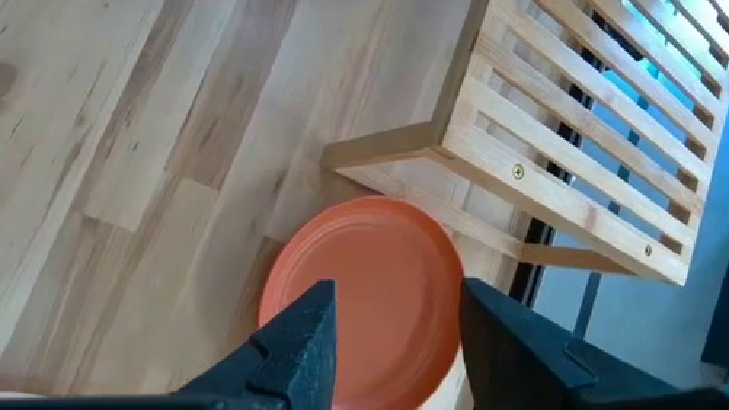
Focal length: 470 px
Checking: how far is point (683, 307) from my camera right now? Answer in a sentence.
Seen from the camera, point (683, 307) lies at a depth of 234.0 centimeters.
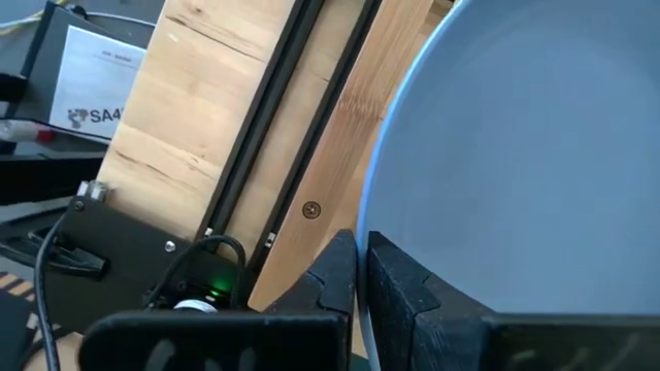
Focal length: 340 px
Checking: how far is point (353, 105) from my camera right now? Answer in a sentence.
Seen from the camera, point (353, 105) lies at a depth of 15.2 centimeters.
